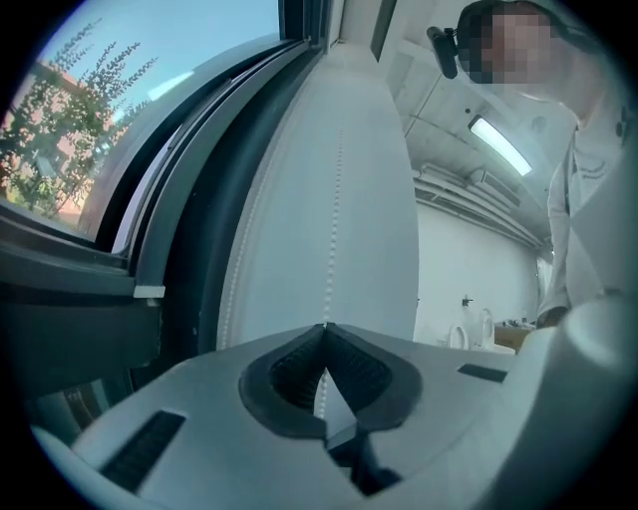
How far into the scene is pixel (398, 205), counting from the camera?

181 millimeters

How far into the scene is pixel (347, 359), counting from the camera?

80 millimeters

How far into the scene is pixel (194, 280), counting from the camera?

118 millimeters

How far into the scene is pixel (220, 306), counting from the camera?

144 millimeters

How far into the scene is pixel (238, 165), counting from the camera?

149 millimeters

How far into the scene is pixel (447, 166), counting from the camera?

1556 millimeters

